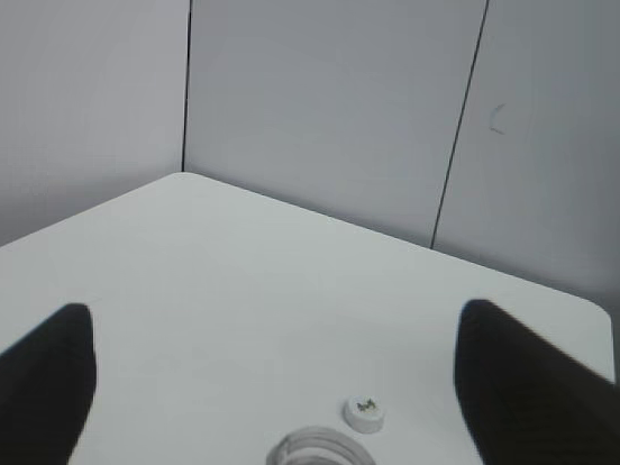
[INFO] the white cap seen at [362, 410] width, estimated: 28 millimeters.
